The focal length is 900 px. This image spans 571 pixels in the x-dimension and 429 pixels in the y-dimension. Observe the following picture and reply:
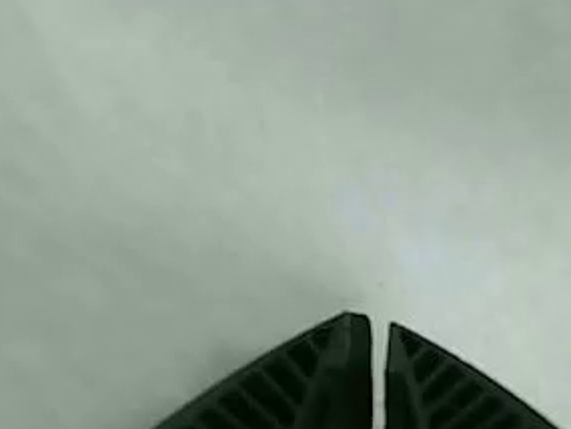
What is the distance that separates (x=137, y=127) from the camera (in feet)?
0.43

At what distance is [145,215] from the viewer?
13.2 cm

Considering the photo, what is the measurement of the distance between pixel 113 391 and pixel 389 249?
0.04 m

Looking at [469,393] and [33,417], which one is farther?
[33,417]

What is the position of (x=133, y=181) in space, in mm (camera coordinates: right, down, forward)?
(-21, -5, 132)

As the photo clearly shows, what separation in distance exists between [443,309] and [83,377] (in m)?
0.05

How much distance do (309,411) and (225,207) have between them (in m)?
0.04

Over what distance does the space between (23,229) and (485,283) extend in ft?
0.22

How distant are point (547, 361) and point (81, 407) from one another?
0.220ft

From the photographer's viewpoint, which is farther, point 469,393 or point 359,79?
point 359,79

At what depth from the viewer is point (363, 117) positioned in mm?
131

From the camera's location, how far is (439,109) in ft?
0.43

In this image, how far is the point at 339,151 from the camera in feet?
0.43

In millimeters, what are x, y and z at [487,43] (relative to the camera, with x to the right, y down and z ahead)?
(30, -25, 131)

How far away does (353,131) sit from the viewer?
0.13 meters

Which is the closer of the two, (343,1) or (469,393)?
(469,393)

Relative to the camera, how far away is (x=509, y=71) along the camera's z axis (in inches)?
5.14

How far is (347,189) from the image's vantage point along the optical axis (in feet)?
0.43

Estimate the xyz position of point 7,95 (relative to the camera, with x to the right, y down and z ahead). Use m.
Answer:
(-0.038, -0.017, 0.133)

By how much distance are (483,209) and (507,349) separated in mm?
21

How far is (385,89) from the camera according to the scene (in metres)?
0.13
